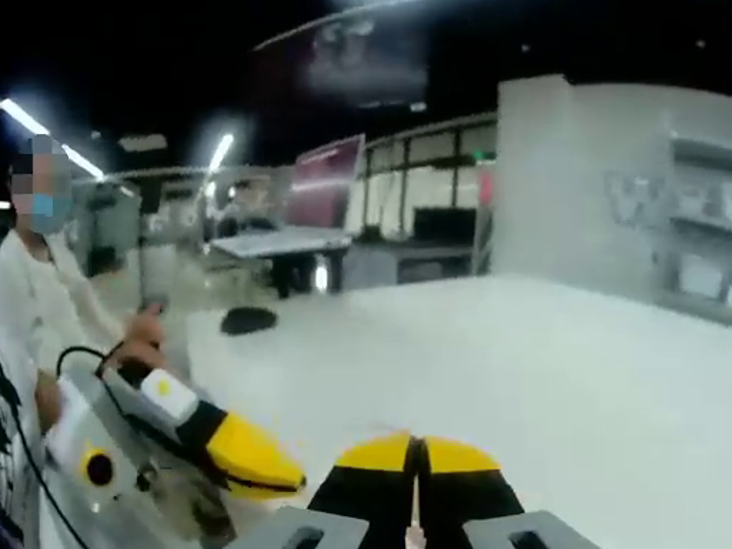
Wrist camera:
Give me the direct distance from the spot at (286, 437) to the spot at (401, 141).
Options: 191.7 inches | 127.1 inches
191.7 inches
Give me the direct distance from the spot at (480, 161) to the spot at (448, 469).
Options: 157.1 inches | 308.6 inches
157.1 inches
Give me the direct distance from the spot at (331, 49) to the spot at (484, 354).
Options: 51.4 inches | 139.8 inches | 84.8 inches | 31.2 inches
31.2 inches
